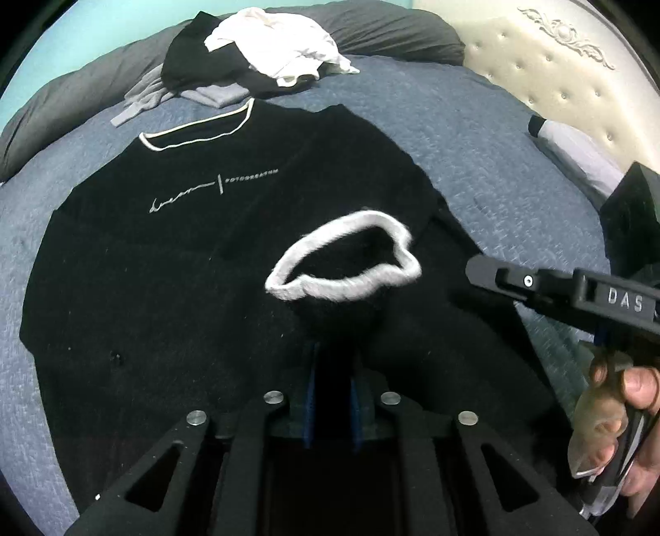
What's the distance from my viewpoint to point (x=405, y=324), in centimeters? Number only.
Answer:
16
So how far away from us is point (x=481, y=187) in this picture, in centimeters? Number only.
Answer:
27
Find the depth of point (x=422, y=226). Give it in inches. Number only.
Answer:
8
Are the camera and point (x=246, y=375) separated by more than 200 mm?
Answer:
No
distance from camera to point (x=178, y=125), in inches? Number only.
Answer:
12
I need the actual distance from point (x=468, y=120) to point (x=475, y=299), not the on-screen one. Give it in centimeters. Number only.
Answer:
44
